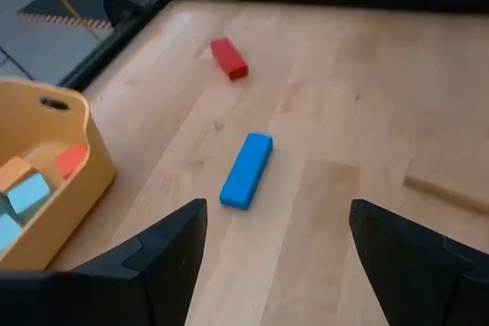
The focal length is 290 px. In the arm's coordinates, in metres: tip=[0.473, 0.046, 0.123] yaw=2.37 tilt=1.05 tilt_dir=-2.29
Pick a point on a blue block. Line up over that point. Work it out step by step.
Blue block: at (237, 191)
Where the gripper would land: (281, 308)
Gap right in the picture ~ -0.031 m
Gap up in the picture ~ 0.087 m
Picture right, in the arm's axes = (cos(yaw), sin(yaw)) = (cos(2.37), sin(2.37)) = (-0.717, 0.697)
Picture up, in the arm's axes = (-sin(yaw), cos(yaw)) = (-0.697, -0.717)
Move = gap right * picture right + gap up * picture up = -0.031 * (-0.717, 0.697) + 0.087 * (-0.697, -0.717) = (-0.038, -0.084) m
Target = tip + move = (0.473, 0.046) + (-0.038, -0.084) = (0.435, -0.038) m
Distance to move = sqrt((-0.038)**2 + (-0.084)**2) = 0.092 m
Lined up already (within 0.02 m)? 0.092 >= 0.02, so no
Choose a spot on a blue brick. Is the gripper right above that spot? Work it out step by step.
Blue brick: at (28, 196)
Where the gripper would land: (281, 308)
Gap right in the picture ~ -0.206 m
Gap up in the picture ~ 0.081 m
Picture right, in the arm's axes = (cos(yaw), sin(yaw)) = (cos(2.37), sin(2.37)) = (-0.717, 0.697)
Picture up, in the arm's axes = (-sin(yaw), cos(yaw)) = (-0.697, -0.717)
Move = gap right * picture right + gap up * picture up = -0.206 * (-0.717, 0.697) + 0.081 * (-0.697, -0.717) = (0.091, -0.202) m
Target = tip + move = (0.473, 0.046) + (0.091, -0.202) = (0.564, -0.156) m
Distance to move = sqrt(0.091**2 + (-0.202)**2) = 0.222 m
Lined up (within 0.02 m)? 0.222 >= 0.02, so no
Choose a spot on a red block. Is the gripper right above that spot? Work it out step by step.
Red block: at (232, 62)
Where the gripper would land: (281, 308)
Gap right in the picture ~ -0.043 m
Gap up in the picture ~ 0.272 m
Picture right, in the arm's axes = (cos(yaw), sin(yaw)) = (cos(2.37), sin(2.37)) = (-0.717, 0.697)
Picture up, in the arm's axes = (-sin(yaw), cos(yaw)) = (-0.697, -0.717)
Move = gap right * picture right + gap up * picture up = -0.043 * (-0.717, 0.697) + 0.272 * (-0.697, -0.717) = (-0.159, -0.225) m
Target = tip + move = (0.473, 0.046) + (-0.159, -0.225) = (0.314, -0.179) m
Distance to move = sqrt((-0.159)**2 + (-0.225)**2) = 0.276 m
Lined up (within 0.02 m)? 0.276 >= 0.02, so no
